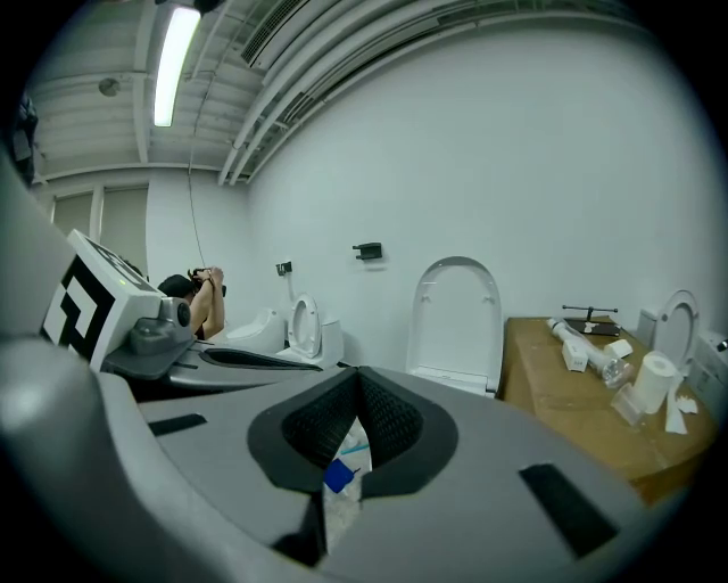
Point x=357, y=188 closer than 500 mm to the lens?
No
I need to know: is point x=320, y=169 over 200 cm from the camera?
No
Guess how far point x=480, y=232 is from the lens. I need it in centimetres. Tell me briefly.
The camera sees point x=480, y=232 at a depth of 75.4 cm.
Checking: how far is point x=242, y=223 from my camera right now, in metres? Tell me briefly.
Looking through the camera, point x=242, y=223 is about 2.347 m away.
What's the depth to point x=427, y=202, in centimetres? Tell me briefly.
In this image, the depth of point x=427, y=202 is roughly 89.2 cm.
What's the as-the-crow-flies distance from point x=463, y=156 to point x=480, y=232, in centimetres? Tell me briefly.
The real-world distance between point x=463, y=156 and point x=480, y=232 is approximately 43.3 cm.
